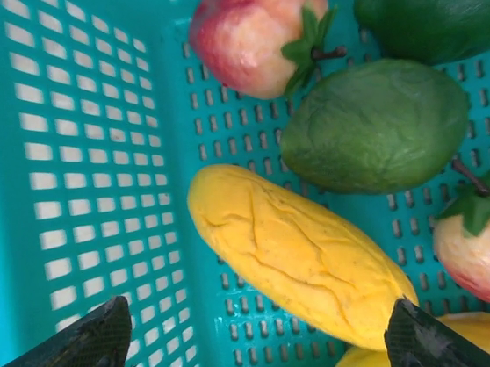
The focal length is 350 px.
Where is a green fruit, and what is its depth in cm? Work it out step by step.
Pixel: (374, 123)
Edges: (285, 126), (467, 126)
Size in pixels = 467 - 285 = 182 px
Actual size: about 7.3 cm
Distance = focal length * actual size / size in pixels = 350 * 7.3 / 182 = 14.0 cm
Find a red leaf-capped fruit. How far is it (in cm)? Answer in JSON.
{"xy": [251, 35], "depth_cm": 14.7}
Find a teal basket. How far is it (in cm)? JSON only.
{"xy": [84, 167], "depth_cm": 14.0}
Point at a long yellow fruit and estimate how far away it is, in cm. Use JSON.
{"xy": [295, 255], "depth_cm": 14.7}
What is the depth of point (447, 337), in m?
0.070
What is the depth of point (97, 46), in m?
0.156
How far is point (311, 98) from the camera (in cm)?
14.9
